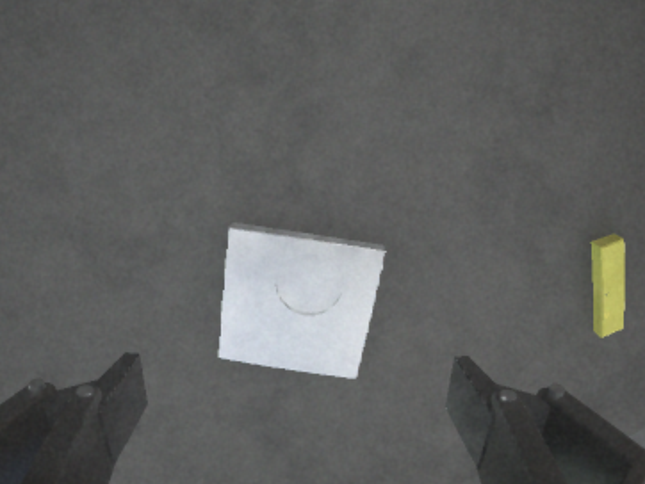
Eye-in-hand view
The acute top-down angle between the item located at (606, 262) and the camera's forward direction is 18°.
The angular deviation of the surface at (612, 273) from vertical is 88°.
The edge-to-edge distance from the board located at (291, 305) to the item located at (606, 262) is 10.7cm.
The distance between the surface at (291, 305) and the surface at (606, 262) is 15.4cm.
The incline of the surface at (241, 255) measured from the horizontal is 0°.
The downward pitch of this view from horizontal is 73°.
